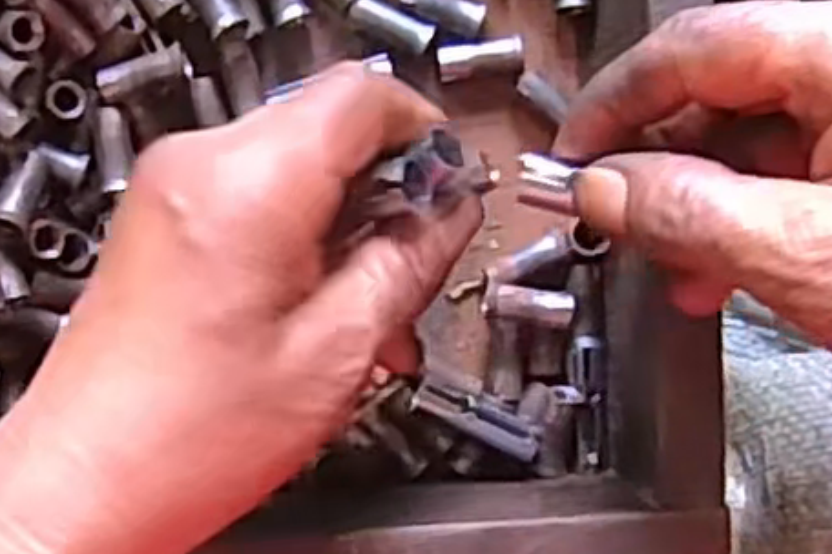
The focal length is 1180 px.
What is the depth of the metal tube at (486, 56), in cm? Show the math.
Edges: (435, 65), (525, 54)
True span ≈ 2.6 cm
Span in the image = √((525 - 435)² + (65 - 54)²) = 91 px
Distance from the camera = focal length · true span / span in the image = 1180 · 2.6 / 91 = 33.7 cm
